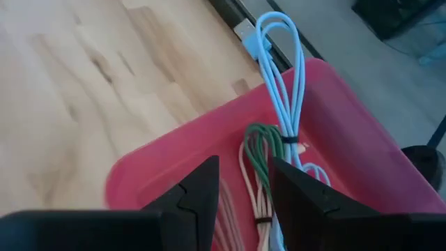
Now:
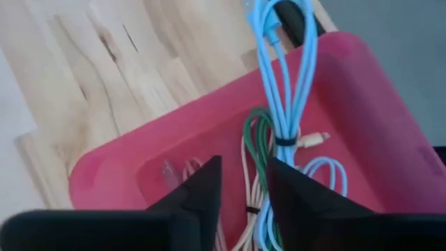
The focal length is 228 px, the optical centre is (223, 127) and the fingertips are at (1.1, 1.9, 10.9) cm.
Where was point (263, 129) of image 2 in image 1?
[259, 142]
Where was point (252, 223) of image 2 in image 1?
[264, 238]
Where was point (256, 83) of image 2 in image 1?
[253, 101]
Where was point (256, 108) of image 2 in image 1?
[252, 124]
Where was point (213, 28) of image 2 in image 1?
[205, 61]
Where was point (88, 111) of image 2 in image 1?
[78, 133]
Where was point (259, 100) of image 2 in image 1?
[254, 116]
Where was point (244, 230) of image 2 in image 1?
[258, 247]
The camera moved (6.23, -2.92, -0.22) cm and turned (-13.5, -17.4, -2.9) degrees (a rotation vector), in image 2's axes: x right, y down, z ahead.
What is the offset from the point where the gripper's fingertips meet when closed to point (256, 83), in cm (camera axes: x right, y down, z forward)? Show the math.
In image 1: (253, 101)
Lens distortion: small
With the camera's turn undone = (253, 101) rotated by (13.5, 17.4, 2.9) degrees = (337, 42)
Shift in x = 337 - 256 = 81 px
Pixels from centre = 337 - 223 = 114 px
Depth = (focal length × move right - pixels from centre × move ahead) / shift = (228 × 6.23 - 114 × (-0.22)) / 81 = (1420.44 - (-25.08)) / 81 = 1445.52 / 81 = 17.8 cm
Right of the camera = (x - centre x) × depth / focal length = (256 - 223) × 17.8 / 228 = 2.6 cm
Down from the camera = (y - centre y) × depth / focal length = (83 - 127) × 17.8 / 228 = -3.4 cm
Offset = (right, down, depth) - fingertips = (2.6, -3.4, 17.8) - (1.1, 1.9, 10.9) = (1.5, -5.3, 6.9) cm
Between the fingers? no
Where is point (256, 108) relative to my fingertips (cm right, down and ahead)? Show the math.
In image 1: (252, 124)
Lens distortion: small
With the camera's turn undone = (252, 124) rotated by (13.5, 17.4, 2.9) degrees = (332, 69)
Shift in x = 332 - 256 = 76 px
Pixels from centre = 332 - 223 = 109 px
Depth = (focal length × move right - pixels from centre × move ahead) / shift = (228 × 6.23 - 109 × (-0.22)) / 76 = (1420.44 - (-23.98)) / 76 = 1444.42 / 76 = 19.0 cm
Right of the camera = (x - centre x) × depth / focal length = (256 - 223) × 19.0 / 228 = 2.8 cm
Down from the camera = (y - centre y) × depth / focal length = (108 - 127) × 19.0 / 228 = -1.6 cm
Offset = (right, down, depth) - fingertips = (2.8, -1.6, 19.0) - (1.1, 1.9, 10.9) = (1.7, -3.5, 8.1) cm
Between the fingers? no
